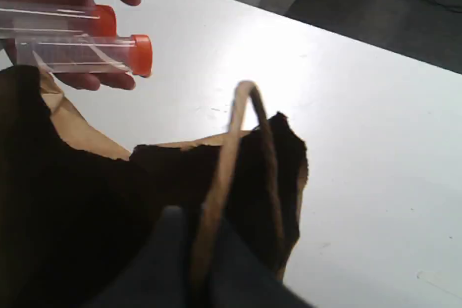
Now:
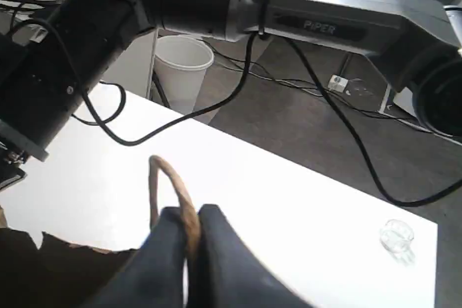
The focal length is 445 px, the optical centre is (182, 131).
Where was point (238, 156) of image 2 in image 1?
[308, 42]
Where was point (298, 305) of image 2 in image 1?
on the gripper
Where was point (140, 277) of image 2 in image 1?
on the gripper
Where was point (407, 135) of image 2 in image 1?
out of view
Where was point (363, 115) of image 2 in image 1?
[448, 11]
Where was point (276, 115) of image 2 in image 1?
[347, 17]
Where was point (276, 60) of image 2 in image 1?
out of view
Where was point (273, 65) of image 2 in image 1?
out of view
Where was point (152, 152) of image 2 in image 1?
[214, 43]
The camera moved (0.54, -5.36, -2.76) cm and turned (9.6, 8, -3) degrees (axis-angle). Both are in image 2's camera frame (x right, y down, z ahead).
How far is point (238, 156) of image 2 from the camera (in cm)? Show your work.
Match in image 1: (308, 42)
Lens distortion: small
Without the rotation = (308, 42) rotated by (-9.6, -8, 3) degrees = (244, 124)
Shift in y = 124 − 156 = -32 px
Pixels from centre = 124 − 131 = -7 px
Depth = (focal length × move down − pixels from centre × move ahead) / shift = (445 × (-5.36) − (-7) × (-2.76)) / (-32) = (-2385.2 − 19.32) / (-32) = -2404.52 / (-32) = 75.1 cm
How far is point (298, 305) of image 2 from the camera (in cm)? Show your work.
Match in image 1: it moves with the camera, so can't triangulate
Depth by eye ≈ 7.1 cm
